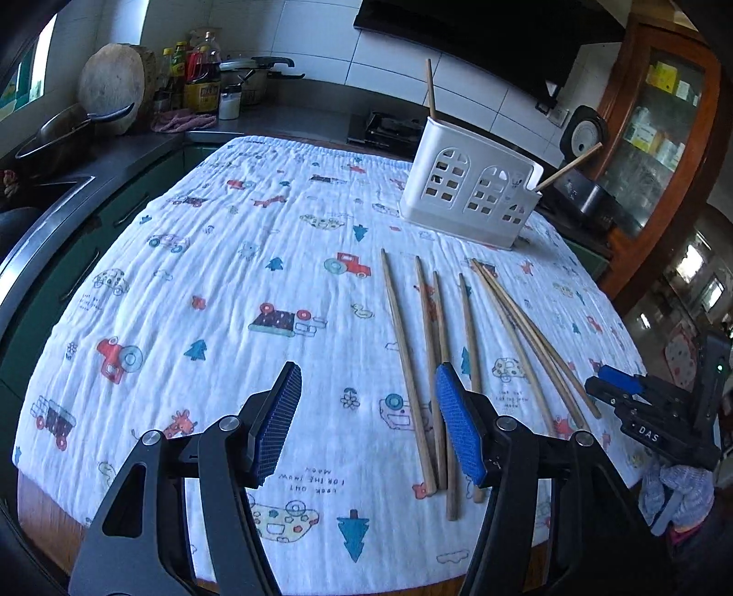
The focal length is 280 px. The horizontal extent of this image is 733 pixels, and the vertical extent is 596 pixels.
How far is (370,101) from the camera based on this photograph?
3.071 feet

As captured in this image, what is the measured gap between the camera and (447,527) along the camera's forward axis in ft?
0.42

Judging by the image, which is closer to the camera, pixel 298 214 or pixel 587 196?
pixel 298 214

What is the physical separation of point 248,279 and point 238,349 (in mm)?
72

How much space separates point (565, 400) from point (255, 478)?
281 millimetres

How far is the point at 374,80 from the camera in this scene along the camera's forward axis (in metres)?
0.89

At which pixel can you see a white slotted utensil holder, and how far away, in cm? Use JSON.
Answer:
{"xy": [467, 193], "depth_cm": 34.2}

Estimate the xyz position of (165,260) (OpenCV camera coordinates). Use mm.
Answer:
(-190, -33, 211)

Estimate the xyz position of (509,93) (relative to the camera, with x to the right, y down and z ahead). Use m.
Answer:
(0.612, -0.887, 0.887)

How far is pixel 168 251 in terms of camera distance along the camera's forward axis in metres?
0.22

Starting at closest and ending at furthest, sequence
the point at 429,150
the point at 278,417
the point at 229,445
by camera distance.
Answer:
the point at 229,445 < the point at 278,417 < the point at 429,150

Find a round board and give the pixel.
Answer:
(115, 87)

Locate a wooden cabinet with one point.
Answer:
(655, 115)

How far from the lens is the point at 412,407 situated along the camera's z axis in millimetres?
184

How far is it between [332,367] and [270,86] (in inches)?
45.74

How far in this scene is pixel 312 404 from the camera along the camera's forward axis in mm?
170

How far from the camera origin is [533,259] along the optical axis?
1.396 feet

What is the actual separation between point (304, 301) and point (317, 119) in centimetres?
80.2

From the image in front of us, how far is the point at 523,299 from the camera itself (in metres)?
0.32

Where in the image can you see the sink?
(27, 217)
